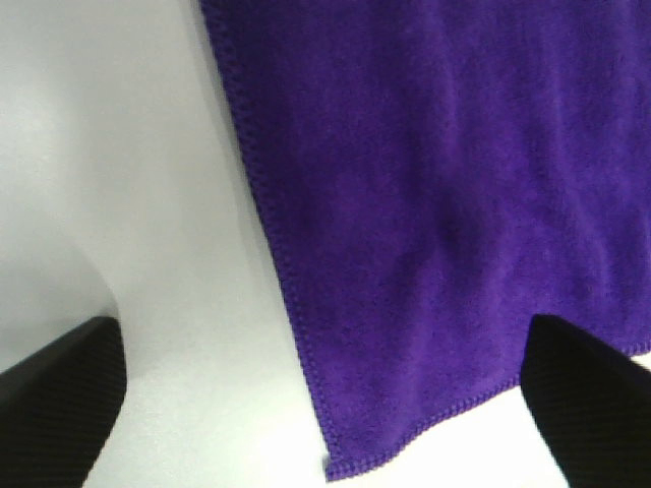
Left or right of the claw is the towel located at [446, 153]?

Going by the photo, right.

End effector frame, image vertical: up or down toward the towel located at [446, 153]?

Move the hand up.

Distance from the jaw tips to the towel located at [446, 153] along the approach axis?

About 3.0 cm.

